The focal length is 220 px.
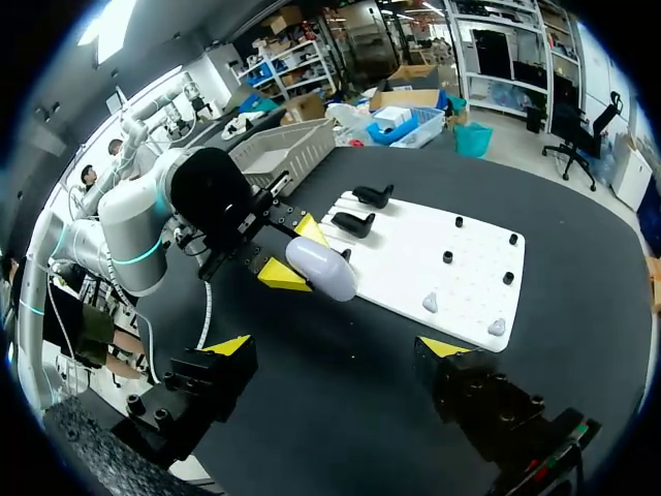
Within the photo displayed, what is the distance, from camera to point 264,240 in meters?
0.380

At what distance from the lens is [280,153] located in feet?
2.024

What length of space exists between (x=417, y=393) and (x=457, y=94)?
3.760m

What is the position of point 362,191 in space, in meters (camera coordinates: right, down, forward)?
(0.040, -0.101, 0.313)

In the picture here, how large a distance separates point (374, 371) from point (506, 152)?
2204 millimetres

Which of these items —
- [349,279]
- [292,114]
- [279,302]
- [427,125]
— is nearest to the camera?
[349,279]

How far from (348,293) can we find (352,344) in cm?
10.9

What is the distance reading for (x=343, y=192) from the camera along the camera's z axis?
0.385 m

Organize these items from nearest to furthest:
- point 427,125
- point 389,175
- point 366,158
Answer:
point 389,175
point 366,158
point 427,125

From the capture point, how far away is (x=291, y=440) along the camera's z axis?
7.02 inches

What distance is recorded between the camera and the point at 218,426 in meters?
0.205

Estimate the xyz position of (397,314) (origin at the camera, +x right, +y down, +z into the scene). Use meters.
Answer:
(0.069, 0.061, 0.231)

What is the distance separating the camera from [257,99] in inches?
97.79

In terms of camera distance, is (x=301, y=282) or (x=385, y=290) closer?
(x=301, y=282)

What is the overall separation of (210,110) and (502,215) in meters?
1.624

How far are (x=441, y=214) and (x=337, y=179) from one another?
227 mm

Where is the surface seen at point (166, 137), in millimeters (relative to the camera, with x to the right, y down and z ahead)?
(-2442, -1765, 2078)

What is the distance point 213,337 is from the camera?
0.295 metres

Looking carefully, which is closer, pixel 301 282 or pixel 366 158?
pixel 301 282

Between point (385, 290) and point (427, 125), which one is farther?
point (427, 125)

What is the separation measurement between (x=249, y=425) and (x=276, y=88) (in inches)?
183.48

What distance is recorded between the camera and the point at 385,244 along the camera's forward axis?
0.914 ft

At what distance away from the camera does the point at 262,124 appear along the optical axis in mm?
1133
